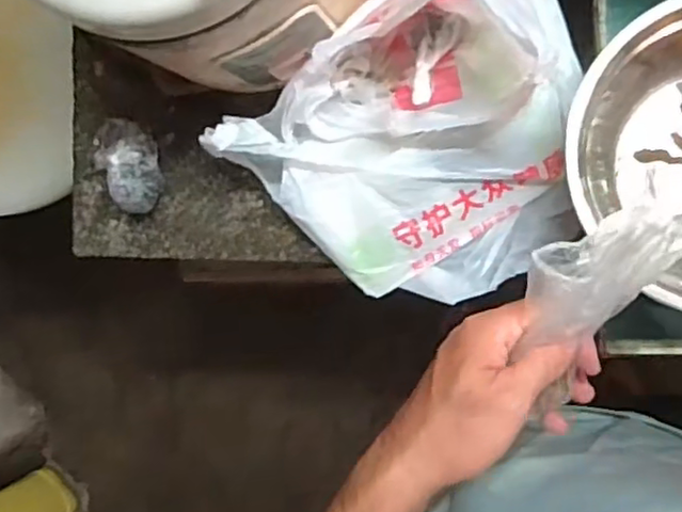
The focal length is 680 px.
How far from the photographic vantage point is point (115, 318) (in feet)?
5.019

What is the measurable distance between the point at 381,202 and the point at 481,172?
8.8 centimetres

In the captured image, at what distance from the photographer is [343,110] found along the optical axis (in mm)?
570

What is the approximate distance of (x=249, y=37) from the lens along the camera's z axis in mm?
490

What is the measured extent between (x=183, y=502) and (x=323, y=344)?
0.484 meters

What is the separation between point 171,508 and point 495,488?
133.3cm

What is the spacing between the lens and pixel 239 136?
57.5 centimetres

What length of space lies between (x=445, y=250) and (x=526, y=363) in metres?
0.250

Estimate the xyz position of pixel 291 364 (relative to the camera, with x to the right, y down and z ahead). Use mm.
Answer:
(-103, 240, 1504)

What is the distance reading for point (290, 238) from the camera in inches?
25.48

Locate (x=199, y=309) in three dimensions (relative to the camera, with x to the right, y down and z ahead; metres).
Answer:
(-0.303, 0.119, 1.504)

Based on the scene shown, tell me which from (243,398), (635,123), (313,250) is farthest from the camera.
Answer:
(243,398)

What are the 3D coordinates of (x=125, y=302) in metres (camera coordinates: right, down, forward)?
(-0.463, 0.103, 1.521)

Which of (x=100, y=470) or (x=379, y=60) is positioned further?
(x=100, y=470)

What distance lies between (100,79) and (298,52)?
0.852 ft

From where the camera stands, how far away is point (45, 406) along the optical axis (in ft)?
5.208

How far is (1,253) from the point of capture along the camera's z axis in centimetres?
161.8

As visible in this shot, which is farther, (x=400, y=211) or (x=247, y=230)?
(x=247, y=230)

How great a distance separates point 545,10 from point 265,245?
323 millimetres

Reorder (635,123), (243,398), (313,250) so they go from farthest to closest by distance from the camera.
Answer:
(243,398) > (313,250) > (635,123)

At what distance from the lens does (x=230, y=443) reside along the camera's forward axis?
1.527m

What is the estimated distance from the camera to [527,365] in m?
0.353
